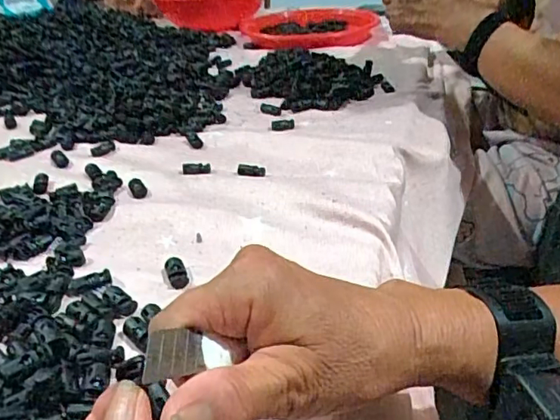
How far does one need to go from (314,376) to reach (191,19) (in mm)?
961

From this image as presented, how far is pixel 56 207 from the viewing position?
451mm

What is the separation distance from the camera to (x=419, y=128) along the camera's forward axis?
0.608 metres

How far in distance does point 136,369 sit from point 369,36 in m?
0.806

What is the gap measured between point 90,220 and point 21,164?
0.551 ft

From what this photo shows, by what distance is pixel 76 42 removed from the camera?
2.876ft

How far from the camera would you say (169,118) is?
0.622 m

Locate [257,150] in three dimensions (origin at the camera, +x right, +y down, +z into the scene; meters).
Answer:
(-0.023, -0.061, 0.547)

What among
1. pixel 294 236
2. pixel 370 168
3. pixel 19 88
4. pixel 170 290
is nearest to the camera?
pixel 170 290

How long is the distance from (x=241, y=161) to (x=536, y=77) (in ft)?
1.016

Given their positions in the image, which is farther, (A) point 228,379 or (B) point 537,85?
(B) point 537,85

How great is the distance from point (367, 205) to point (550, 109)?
250 millimetres

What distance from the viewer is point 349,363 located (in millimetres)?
213

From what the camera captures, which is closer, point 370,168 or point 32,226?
point 32,226

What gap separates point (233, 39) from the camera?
94.0cm

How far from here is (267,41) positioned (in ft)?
2.857

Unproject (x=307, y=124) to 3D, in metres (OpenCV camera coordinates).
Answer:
(0.032, -0.099, 0.615)

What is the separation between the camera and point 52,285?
0.370 m

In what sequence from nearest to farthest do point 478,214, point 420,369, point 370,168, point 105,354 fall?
point 420,369 < point 105,354 < point 370,168 < point 478,214

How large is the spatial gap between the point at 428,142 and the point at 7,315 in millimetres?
431

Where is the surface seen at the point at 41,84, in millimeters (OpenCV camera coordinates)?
(-339, -178, 759)

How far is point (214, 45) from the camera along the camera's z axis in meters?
0.886

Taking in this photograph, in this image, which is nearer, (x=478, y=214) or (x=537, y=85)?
(x=537, y=85)
